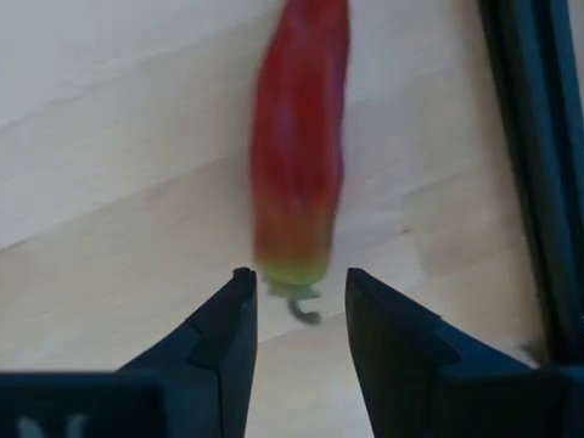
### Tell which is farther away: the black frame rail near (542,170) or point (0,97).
black frame rail near (542,170)

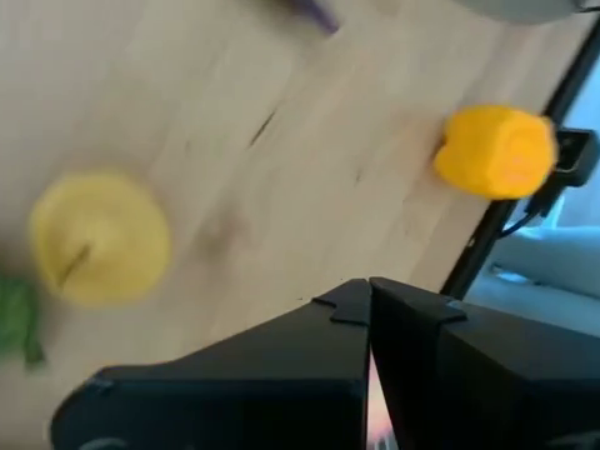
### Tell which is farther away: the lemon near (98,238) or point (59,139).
point (59,139)

